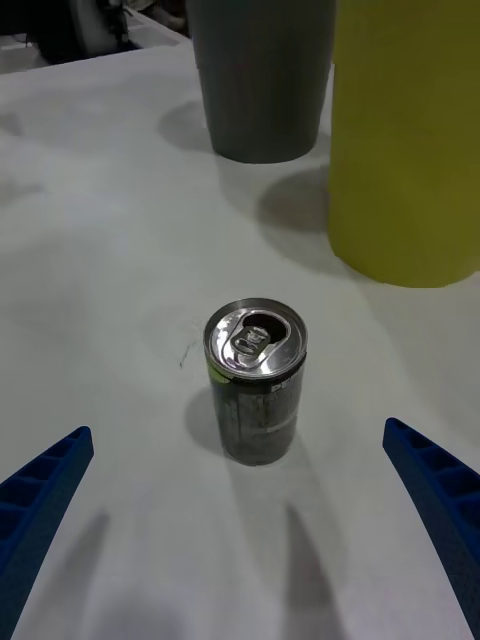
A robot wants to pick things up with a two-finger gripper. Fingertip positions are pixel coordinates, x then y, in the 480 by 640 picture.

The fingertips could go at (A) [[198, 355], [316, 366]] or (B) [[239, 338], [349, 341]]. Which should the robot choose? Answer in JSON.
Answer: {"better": "A", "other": "finger_hits_object"}

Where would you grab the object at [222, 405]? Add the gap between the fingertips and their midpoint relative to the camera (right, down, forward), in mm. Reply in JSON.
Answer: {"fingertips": [[189, 369], [323, 371]], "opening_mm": 74, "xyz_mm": [11, 26, 218]}

